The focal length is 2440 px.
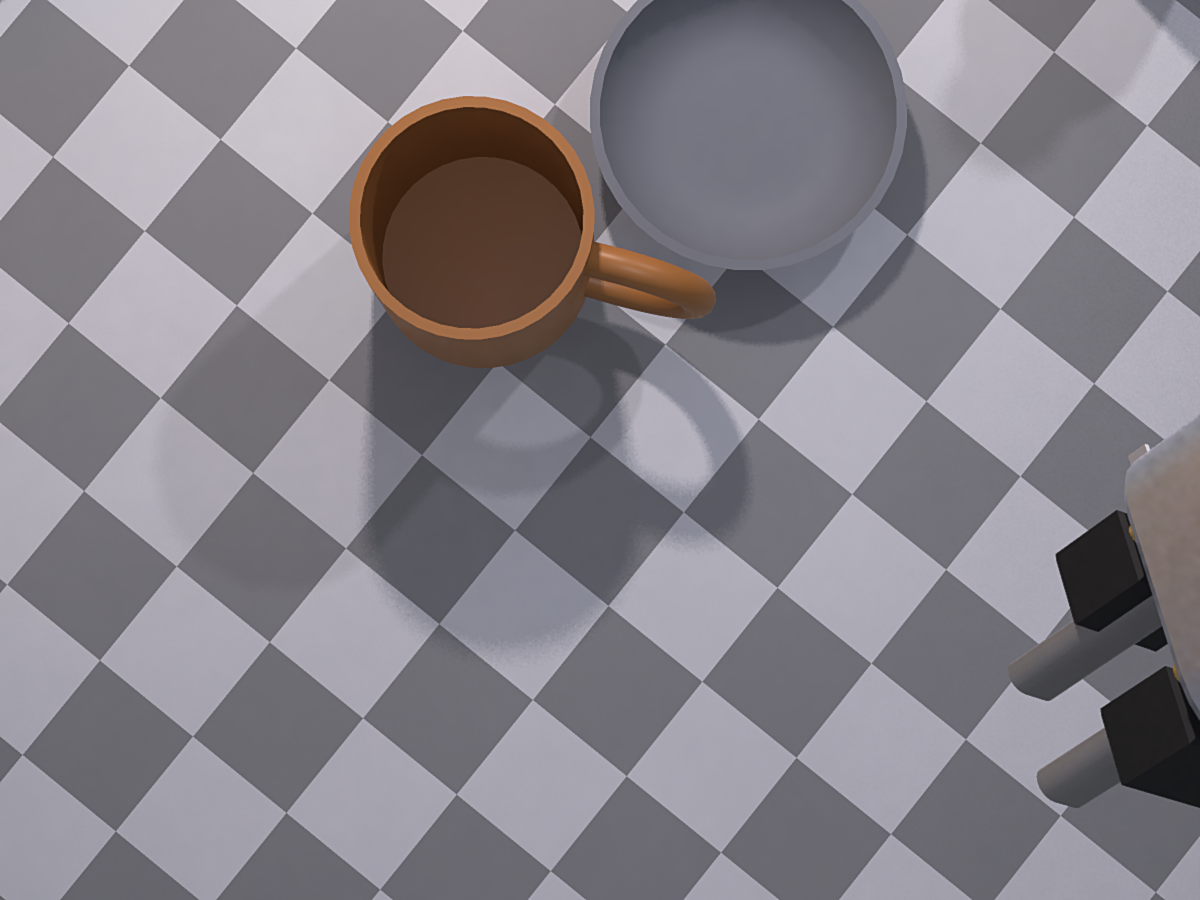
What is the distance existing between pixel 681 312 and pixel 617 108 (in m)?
0.07

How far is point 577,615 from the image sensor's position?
0.72 meters

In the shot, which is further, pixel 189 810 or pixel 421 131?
pixel 189 810

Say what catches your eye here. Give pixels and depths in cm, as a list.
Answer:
- mug (494, 236): 72.5 cm

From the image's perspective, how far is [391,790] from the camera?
71.8 cm

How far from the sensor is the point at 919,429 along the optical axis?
0.73 meters

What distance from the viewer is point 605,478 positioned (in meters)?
0.72

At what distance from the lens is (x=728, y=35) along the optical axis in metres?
0.73

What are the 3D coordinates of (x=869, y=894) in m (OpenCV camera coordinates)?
(0.079, 0.131, 0.716)

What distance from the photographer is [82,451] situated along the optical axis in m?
0.72

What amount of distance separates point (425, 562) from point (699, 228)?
128 mm

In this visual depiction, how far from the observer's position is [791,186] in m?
0.73

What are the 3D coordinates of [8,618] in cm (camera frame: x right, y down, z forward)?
(-17.5, 5.0, 72.1)

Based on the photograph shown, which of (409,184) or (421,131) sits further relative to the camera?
(409,184)

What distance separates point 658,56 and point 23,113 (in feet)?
0.63

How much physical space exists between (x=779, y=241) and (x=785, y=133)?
0.115 ft

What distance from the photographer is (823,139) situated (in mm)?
727
